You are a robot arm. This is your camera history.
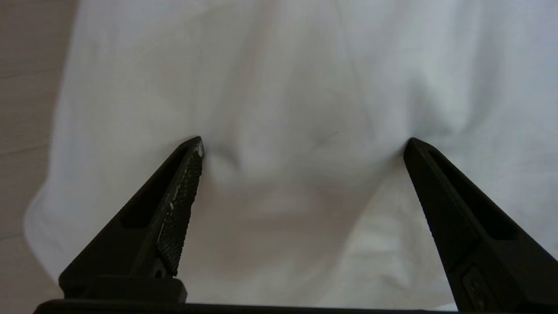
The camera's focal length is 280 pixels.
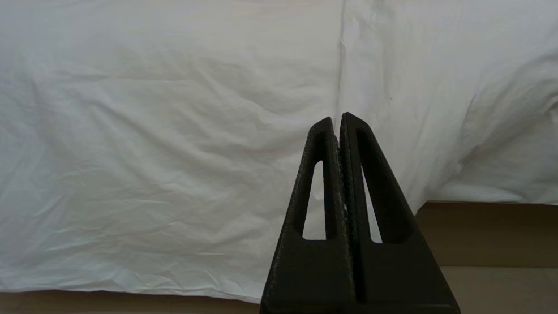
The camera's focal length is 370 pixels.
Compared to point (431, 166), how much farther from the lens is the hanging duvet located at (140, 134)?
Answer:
The hanging duvet located at (140, 134) is farther by 7.6 centimeters.
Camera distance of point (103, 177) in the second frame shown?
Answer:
I'd estimate 57.2 centimeters.
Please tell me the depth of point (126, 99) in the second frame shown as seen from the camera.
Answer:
54.6 centimeters, roughly.
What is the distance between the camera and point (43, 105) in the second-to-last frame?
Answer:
I'd say 67.3 centimeters.
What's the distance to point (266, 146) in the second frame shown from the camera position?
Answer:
The camera is 54.2 centimeters from point (266, 146) in the second frame shown.
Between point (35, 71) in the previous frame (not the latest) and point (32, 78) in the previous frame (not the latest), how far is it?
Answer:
About 1.9 centimeters, straight-line.
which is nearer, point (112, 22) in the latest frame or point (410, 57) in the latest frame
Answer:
Going with point (410, 57) in the latest frame.
